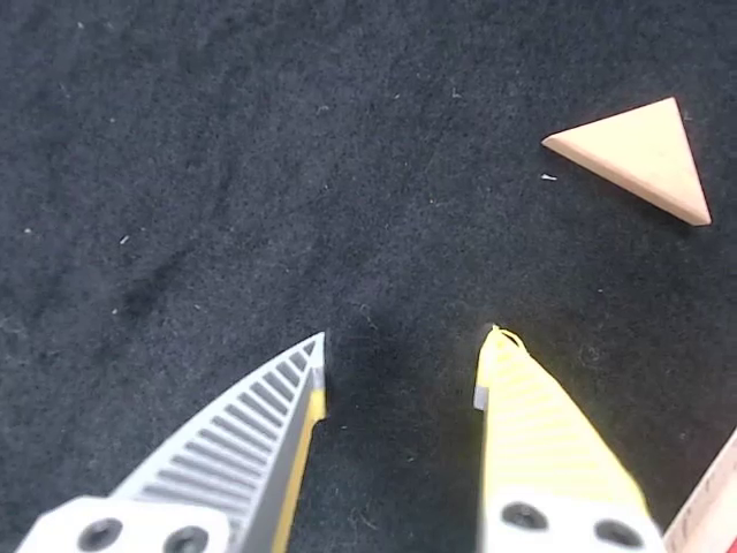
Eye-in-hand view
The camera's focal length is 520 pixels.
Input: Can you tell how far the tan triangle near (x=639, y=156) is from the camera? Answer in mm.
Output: around 137 mm
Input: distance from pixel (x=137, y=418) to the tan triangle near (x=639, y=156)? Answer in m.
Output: around 0.149 m
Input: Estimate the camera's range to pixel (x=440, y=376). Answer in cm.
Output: around 14.2 cm
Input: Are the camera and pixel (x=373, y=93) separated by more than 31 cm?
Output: no
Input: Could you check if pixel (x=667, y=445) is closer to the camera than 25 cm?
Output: yes
